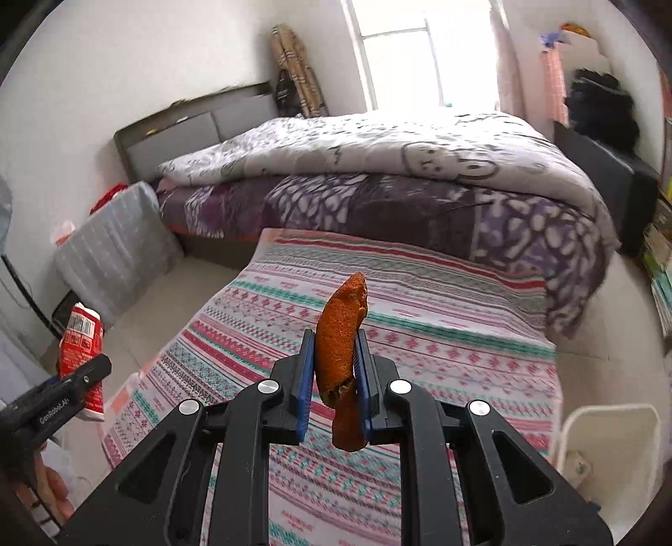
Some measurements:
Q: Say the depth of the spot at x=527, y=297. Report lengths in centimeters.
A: Roughly 35.1 cm
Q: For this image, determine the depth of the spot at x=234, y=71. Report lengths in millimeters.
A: Roughly 1626 mm
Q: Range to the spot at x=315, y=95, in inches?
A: Roughly 87.4 in
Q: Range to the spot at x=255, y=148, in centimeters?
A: Roughly 136.8 cm
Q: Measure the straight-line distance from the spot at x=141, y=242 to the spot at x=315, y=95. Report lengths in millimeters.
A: Roughly 2206 mm
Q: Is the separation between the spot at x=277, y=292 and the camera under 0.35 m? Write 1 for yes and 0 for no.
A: 0
